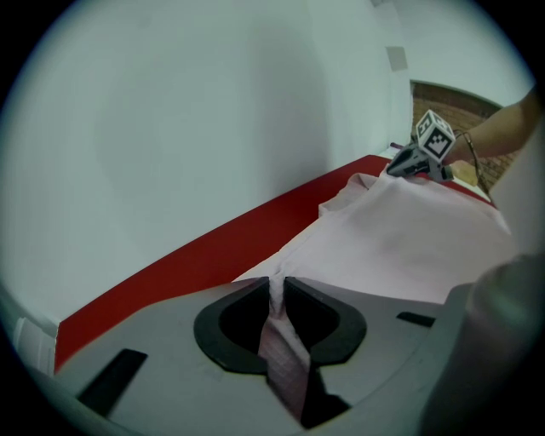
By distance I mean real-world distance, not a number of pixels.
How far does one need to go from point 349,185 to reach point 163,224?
1.127 feet

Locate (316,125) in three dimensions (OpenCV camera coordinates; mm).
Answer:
(93, -207, 253)

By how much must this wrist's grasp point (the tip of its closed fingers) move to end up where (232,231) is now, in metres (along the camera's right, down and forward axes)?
(-0.074, -0.029, 0.082)

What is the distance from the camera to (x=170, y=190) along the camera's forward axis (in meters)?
0.139

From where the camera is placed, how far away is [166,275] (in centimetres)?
13.2

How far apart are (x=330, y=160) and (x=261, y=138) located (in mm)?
234

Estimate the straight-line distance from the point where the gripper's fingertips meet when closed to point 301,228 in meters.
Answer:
0.084

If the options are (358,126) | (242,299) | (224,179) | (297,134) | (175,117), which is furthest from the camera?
(358,126)

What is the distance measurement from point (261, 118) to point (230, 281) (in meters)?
0.234

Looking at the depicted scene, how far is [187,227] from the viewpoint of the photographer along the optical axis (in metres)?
0.171

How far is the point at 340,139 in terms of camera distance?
0.329 meters

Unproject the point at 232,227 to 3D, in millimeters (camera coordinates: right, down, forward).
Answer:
(-68, 20, 198)

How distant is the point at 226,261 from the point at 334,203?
0.176 m

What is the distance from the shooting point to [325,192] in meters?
0.258

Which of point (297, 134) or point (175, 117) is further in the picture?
point (297, 134)

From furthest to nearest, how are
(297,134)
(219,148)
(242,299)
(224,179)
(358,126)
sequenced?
(358,126) → (297,134) → (224,179) → (219,148) → (242,299)

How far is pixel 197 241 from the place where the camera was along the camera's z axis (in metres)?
0.180

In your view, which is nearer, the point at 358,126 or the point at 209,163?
the point at 209,163

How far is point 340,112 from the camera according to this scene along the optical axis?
285 millimetres

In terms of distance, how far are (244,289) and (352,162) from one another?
516 millimetres

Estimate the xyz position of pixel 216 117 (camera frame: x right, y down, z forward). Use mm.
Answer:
(-79, -132, 138)

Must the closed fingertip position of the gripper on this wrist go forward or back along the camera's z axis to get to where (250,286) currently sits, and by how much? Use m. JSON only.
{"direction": "back", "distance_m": 0.024}

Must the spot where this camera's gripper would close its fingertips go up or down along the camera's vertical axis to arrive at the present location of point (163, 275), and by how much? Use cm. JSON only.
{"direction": "down", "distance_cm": 2.7}

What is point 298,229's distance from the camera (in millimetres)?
180

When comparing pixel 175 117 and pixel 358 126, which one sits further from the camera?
pixel 358 126

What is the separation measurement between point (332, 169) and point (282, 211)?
247 mm

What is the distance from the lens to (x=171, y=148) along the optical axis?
12.1cm
